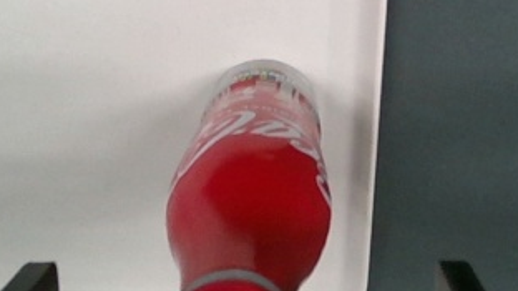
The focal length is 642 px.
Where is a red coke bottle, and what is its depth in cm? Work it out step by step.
Pixel: (249, 193)
Endpoints: (170, 247), (320, 255)
Size in the image = √((320 - 170)² + (255 - 247)²) = 150 px
Actual size ≈ 4.2 cm
Depth = focal length · actual size / size in the image = 642 · 4.2 / 150 = 18.0 cm
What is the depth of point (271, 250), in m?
0.163
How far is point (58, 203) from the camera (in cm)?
31.5
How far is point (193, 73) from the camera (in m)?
0.303
